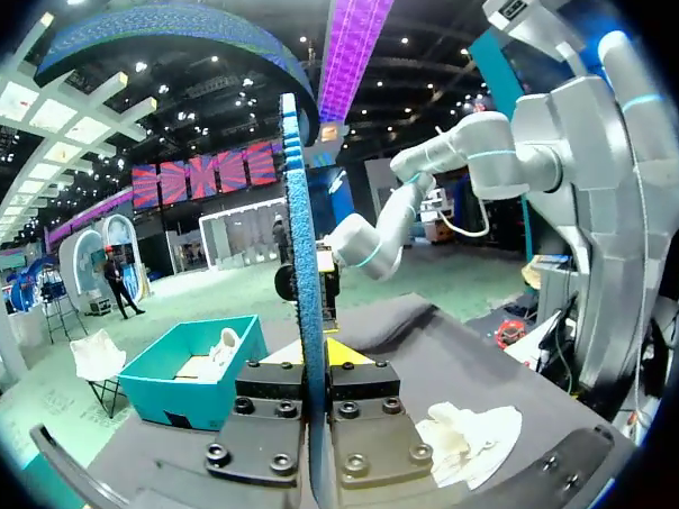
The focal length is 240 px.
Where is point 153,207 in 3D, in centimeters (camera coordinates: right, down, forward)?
(-588.4, -150.6, 575.8)

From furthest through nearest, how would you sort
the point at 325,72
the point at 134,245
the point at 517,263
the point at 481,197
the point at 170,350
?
the point at 134,245 > the point at 325,72 > the point at 517,263 > the point at 170,350 > the point at 481,197

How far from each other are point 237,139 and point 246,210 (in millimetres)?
2339

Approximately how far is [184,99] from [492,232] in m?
8.03

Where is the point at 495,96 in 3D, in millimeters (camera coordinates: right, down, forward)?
(1361, -1347, 1368)

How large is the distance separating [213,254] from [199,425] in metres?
7.46

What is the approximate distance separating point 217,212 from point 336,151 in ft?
13.81

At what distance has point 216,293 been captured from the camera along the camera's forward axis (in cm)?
492.5

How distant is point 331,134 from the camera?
684.0 centimetres

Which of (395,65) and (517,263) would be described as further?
(395,65)

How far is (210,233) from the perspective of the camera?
669.7 centimetres

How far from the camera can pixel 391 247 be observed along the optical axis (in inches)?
22.37

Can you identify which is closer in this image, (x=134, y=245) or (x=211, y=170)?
(x=134, y=245)

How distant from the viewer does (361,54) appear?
12.508ft

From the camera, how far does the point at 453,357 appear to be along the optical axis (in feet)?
1.68

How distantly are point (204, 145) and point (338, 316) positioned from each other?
7.51m

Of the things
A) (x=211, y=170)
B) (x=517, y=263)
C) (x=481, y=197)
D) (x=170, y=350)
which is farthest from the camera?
(x=211, y=170)

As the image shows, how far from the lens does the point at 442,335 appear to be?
0.63 meters

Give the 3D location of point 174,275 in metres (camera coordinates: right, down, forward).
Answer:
(-5.366, 0.712, 6.422)

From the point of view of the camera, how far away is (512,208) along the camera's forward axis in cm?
392.3

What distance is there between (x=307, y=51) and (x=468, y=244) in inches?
235.66

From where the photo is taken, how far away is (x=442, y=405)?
210mm
